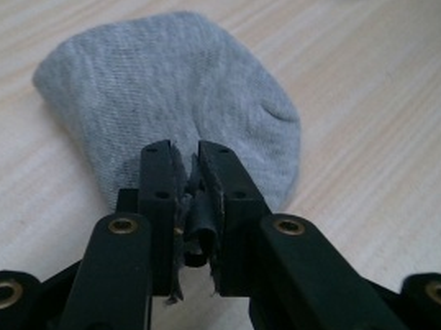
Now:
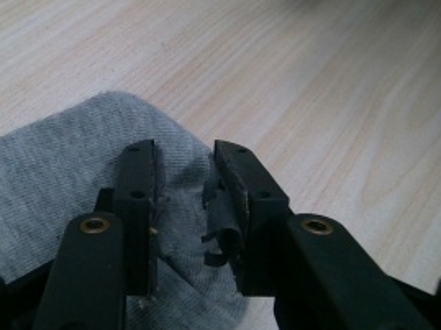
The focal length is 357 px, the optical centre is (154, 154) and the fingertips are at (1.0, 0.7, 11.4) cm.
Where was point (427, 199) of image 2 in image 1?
out of view
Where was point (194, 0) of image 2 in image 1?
[408, 31]
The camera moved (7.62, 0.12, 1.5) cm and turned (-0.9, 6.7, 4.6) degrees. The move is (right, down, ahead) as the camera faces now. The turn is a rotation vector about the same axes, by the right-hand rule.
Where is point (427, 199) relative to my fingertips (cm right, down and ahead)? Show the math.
Match in image 1: out of view, so can't triangulate
Estimated depth ≈ 13.3 cm
Right of the camera = (x - centre x) · depth / focal length = (427 - 154) · 13.3 / 357 = 10.2 cm
Down from the camera = (y - centre y) · depth / focal length = (199 - 154) · 13.3 / 357 = 1.7 cm
From the fingertips = (right, down, depth) - fingertips = (10.2, 1.7, 13.3) - (1.0, 0.7, 11.4) = (9.2, 1.0, 1.9) cm
Between the fingers? no
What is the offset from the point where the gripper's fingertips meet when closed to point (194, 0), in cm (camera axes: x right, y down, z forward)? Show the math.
Match in image 1: (408, 31)
Lens distortion: small
Without the rotation = (408, 31) rotated by (0.9, -6.7, -4.6) degrees = (341, 16)
Shift in x = 341 - 194 = 147 px
Pixels from centre = 341 - 154 = 187 px
Depth = (focal length · move right - pixels from centre · move ahead) / shift = (357 · 7.62 - 187 · 1.5) / 147 = (2720.34 - 280.5) / 147 = 2439.84 / 147 = 16.6 cm
Right of the camera = (x - centre x) · depth / focal length = (194 - 154) · 16.6 / 357 = 1.9 cm
Down from the camera = (y - centre y) · depth / focal length = (0 - 154) · 16.6 / 357 = -7.2 cm
From the fingertips = (right, down, depth) - fingertips = (1.9, -7.2, 16.6) - (1.0, 0.7, 11.4) = (0.9, -7.9, 5.2) cm
Between the fingers? no
